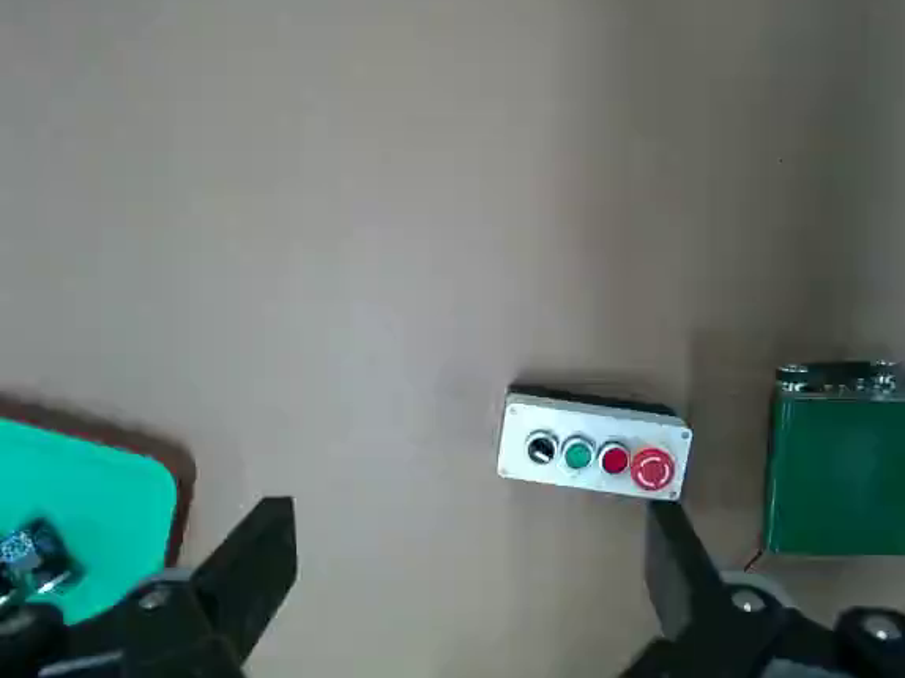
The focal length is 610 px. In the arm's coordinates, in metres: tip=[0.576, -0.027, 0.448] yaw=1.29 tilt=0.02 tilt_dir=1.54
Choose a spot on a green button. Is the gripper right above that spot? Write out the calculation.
Green button: at (579, 453)
Going straight down, the gripper lands at: (496, 307)
Gap right in the picture ≈ 0.074 m
Gap up in the picture ≈ -0.122 m
Picture right, in the arm's axes = (cos(yaw), sin(yaw)) = (cos(1.29), sin(1.29)) = (0.277, 0.961)
Picture up, in the arm's axes = (-sin(yaw), cos(yaw)) = (-0.961, 0.277)
Move = gap right × picture right + gap up × picture up = 0.074 × (0.277, 0.961) + (-0.122) × (-0.961, 0.277) = (0.138, 0.037) m
Goal = tip + move = (0.576, -0.027) + (0.138, 0.037) = (0.714, 0.010) m
Length of the move = √(0.138² + 0.037²) = 0.143 m
Lined up (within 0.02 m)? 0.143 ≥ 0.02, so no
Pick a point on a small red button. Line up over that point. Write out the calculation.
Small red button: at (653, 467)
Going straight down, the gripper lands at: (496, 307)
Gap right in the picture ≈ 0.138 m
Gap up in the picture ≈ -0.133 m
Picture right, in the arm's axes = (cos(yaw), sin(yaw)) = (cos(1.29), sin(1.29)) = (0.277, 0.961)
Picture up, in the arm's axes = (-sin(yaw), cos(yaw)) = (-0.961, 0.277)
Move = gap right × picture right + gap up × picture up = 0.138 × (0.277, 0.961) + (-0.133) × (-0.961, 0.277) = (0.166, 0.096) m
Goal = tip + move = (0.576, -0.027) + (0.166, 0.096) = (0.742, 0.069) m
Length of the move = √(0.166² + 0.096²) = 0.192 m
Already lined up (within 0.02 m)? 0.192 ≥ 0.02, so no
